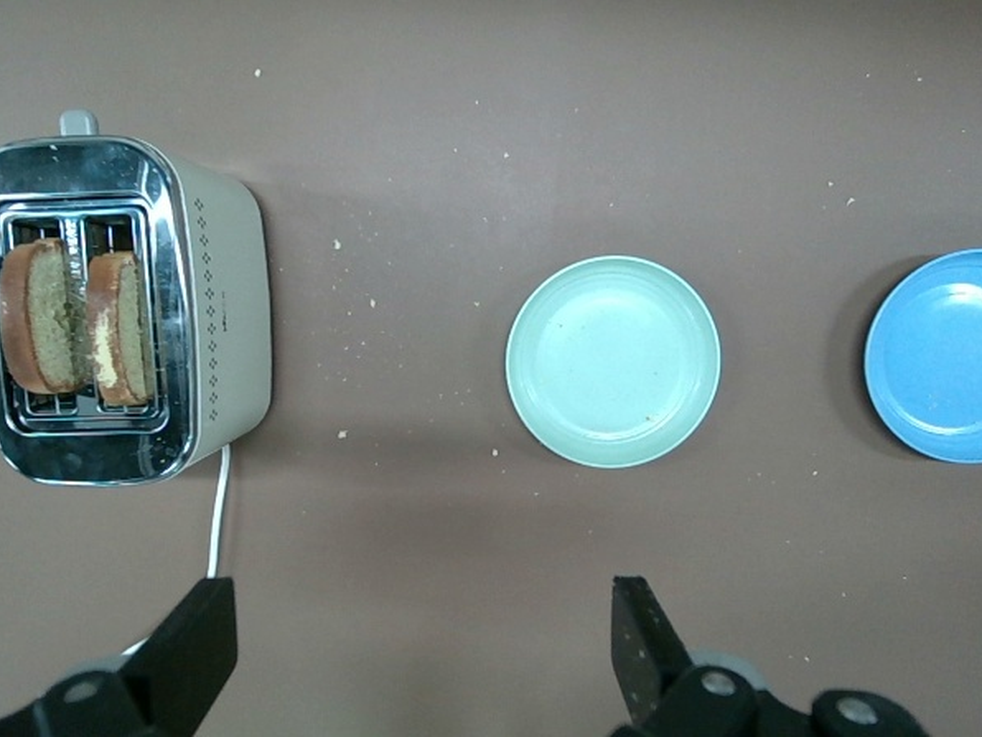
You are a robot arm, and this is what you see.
the toaster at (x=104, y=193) position wrt fingertips: 9.4 in to the left; 5.7 in up; 11.1 in forward
gripper tip distance to the bread slice at (x=38, y=323): 14.7 in
